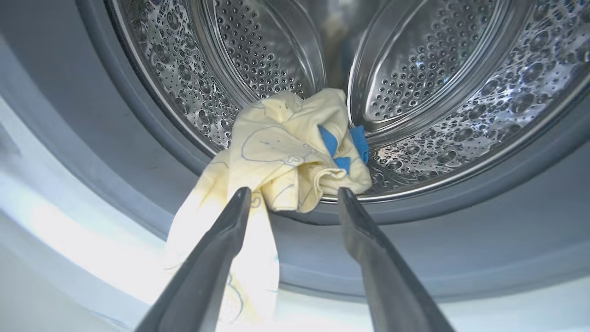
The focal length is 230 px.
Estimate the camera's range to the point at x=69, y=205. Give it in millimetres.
152 millimetres
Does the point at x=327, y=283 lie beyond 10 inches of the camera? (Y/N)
N
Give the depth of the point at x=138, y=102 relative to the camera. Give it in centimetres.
16.8 centimetres
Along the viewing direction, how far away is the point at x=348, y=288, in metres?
0.150 metres
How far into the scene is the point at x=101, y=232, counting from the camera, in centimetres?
16.6 centimetres
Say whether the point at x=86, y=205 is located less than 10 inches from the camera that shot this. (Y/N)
Y
